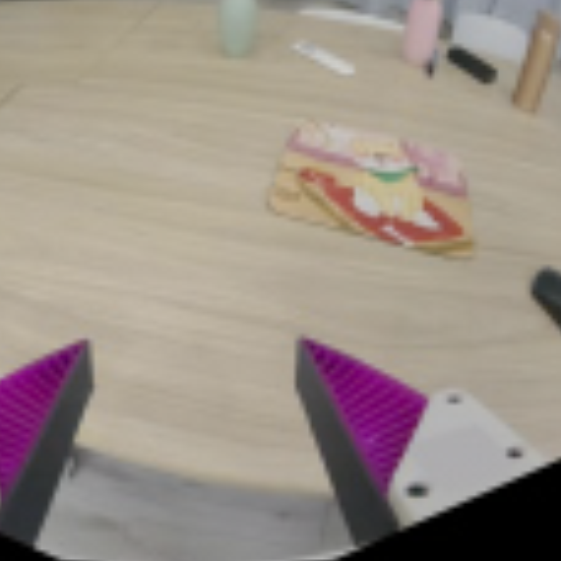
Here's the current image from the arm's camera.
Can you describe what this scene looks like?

A gripper with purple ridged pads reaches over a light wood-grain table. A flat, colourful piece with a cartoon animal picture lies on the table. Farther back there are a pale green item, a pink one, a brown one and a few smaller things.

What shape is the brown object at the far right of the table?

It is tall, narrow and roughly cylindrical.

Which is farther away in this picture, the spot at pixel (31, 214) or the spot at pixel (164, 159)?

the spot at pixel (164, 159)

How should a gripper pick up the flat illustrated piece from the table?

Pinch it gently by an edge.

